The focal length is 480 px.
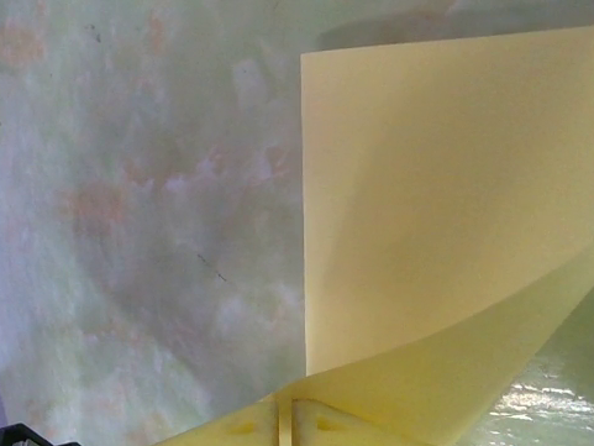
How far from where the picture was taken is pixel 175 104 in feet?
0.58

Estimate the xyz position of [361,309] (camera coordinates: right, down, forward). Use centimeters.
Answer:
(1.6, 2.2, 12.4)

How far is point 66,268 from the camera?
0.30 meters

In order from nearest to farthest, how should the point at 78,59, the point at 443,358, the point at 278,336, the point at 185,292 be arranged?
the point at 443,358 < the point at 278,336 < the point at 185,292 < the point at 78,59

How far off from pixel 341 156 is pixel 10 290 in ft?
1.37

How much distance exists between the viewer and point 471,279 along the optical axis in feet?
0.33

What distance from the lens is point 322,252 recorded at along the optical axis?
0.13 metres

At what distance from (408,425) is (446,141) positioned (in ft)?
0.21

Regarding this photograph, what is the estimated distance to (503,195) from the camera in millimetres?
94

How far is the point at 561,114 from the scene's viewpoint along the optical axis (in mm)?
85

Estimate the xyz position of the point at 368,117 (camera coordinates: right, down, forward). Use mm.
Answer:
(16, -24, 113)

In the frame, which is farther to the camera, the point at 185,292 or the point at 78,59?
the point at 78,59

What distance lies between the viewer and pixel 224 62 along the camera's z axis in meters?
0.15

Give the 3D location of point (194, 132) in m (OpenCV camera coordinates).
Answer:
(-0.037, -0.032, 0.171)

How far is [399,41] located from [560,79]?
37mm

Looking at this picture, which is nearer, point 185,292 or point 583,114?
point 583,114

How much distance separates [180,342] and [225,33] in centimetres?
12.9

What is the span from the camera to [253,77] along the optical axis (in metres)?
0.14

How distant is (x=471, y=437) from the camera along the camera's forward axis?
0.371ft

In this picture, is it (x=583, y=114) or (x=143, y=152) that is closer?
(x=583, y=114)

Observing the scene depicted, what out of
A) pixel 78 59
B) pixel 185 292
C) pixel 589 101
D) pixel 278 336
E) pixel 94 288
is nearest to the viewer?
pixel 589 101

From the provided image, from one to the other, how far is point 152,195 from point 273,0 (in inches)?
3.99

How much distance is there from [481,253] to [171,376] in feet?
0.55
